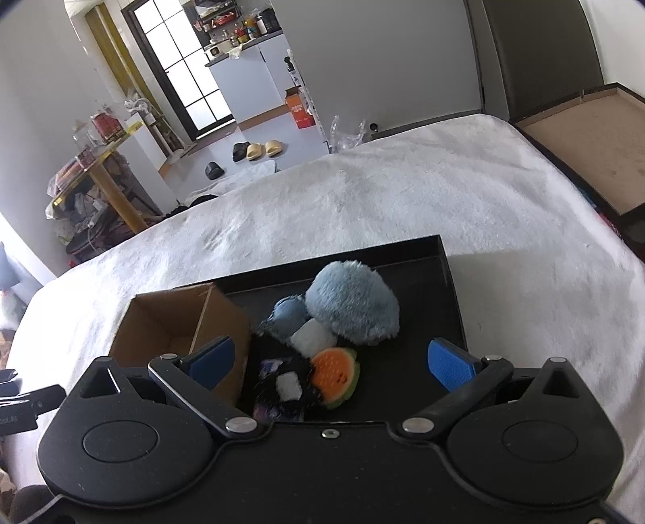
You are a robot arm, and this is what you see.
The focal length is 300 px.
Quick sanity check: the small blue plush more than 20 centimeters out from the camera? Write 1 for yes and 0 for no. 1
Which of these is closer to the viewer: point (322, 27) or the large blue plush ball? The large blue plush ball
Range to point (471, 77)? 115.2 centimeters
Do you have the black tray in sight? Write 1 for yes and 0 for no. 1
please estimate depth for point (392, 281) 31.8 centimeters
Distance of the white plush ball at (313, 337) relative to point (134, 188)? 158.2 centimeters
